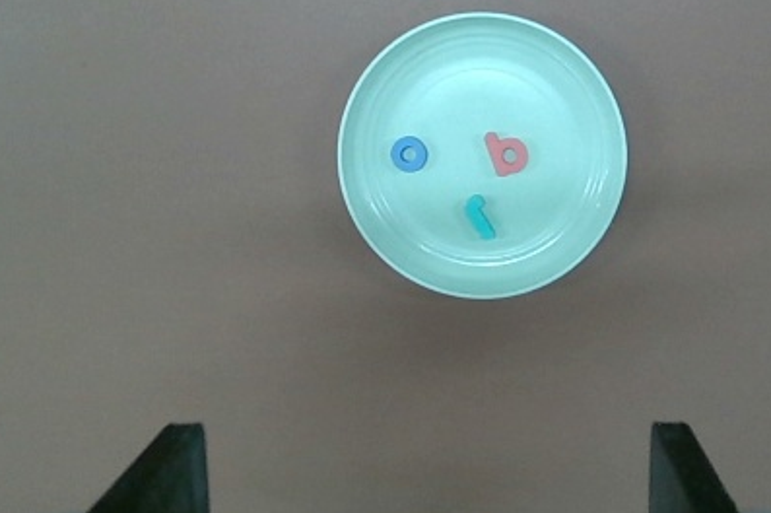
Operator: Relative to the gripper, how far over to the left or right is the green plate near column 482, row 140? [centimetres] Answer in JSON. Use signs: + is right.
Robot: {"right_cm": 1.3}
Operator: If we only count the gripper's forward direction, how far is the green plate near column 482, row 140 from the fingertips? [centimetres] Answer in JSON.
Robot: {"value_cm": 37.3}
